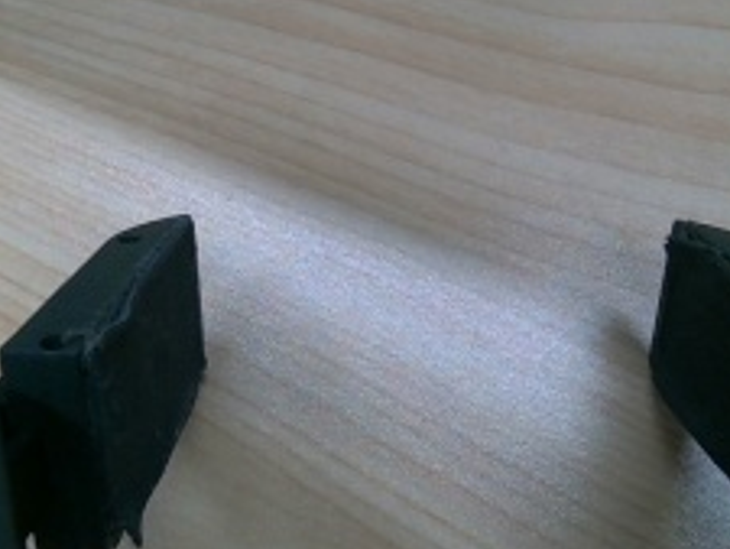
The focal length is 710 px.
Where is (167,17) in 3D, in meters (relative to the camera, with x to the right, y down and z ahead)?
(-0.039, -0.051, 0.137)

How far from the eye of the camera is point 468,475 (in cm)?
9.9

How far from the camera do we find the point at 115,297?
71mm

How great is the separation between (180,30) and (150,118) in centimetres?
2.2

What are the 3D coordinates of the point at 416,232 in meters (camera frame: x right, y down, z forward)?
(0.009, -0.007, 0.116)

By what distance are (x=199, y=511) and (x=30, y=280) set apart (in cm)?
4.6

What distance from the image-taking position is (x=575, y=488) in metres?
0.098

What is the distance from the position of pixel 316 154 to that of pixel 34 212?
0.048 m

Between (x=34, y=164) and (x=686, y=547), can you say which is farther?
(x=34, y=164)

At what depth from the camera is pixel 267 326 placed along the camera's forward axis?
0.109 m

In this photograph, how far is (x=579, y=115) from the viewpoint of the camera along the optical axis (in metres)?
0.126

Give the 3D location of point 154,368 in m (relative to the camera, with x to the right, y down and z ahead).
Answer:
(-0.023, 0.010, 0.077)

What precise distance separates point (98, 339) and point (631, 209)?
3.48 inches

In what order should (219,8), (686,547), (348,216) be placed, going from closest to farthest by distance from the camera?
(686,547)
(348,216)
(219,8)

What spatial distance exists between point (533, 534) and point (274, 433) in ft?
0.124

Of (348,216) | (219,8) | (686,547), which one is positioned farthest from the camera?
(219,8)

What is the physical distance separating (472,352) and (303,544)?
3.6 centimetres

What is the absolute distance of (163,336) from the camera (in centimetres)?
8.0

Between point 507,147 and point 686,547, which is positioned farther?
point 507,147

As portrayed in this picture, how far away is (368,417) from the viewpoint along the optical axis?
10.2 cm

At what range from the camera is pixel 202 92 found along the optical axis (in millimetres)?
128

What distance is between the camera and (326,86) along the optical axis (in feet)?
0.424
